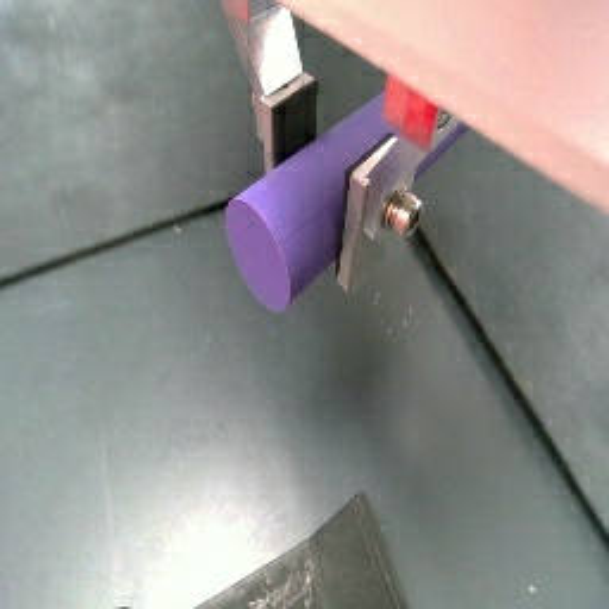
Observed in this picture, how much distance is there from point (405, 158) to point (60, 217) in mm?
270

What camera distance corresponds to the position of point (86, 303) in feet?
0.90

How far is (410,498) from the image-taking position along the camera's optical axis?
0.21 meters

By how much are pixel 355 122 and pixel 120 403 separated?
0.20m

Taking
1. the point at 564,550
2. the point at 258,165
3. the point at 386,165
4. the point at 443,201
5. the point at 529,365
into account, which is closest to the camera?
the point at 386,165

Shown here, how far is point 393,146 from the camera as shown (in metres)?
0.11

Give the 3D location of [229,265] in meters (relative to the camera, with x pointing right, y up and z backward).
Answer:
(-0.052, 0.024, -0.288)

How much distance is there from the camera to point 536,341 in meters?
0.23

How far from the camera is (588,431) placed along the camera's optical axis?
0.21m

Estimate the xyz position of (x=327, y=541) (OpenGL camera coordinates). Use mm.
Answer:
(15, -90, -189)

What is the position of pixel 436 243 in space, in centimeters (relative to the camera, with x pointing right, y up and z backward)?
(10.5, 3.6, -28.0)

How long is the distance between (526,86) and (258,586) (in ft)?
0.65

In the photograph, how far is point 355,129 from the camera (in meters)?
0.13

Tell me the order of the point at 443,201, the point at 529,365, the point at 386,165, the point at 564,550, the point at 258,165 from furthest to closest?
1. the point at 258,165
2. the point at 443,201
3. the point at 529,365
4. the point at 564,550
5. the point at 386,165

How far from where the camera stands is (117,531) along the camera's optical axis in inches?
8.15

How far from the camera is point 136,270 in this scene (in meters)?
0.29

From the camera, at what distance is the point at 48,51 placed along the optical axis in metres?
0.26

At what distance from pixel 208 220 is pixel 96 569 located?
0.649 feet

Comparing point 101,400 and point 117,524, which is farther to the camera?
point 101,400

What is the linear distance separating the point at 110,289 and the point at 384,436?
21.2 cm

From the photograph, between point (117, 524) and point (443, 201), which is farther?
point (443, 201)

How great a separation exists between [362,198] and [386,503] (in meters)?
0.15

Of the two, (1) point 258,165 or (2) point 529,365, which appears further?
(1) point 258,165
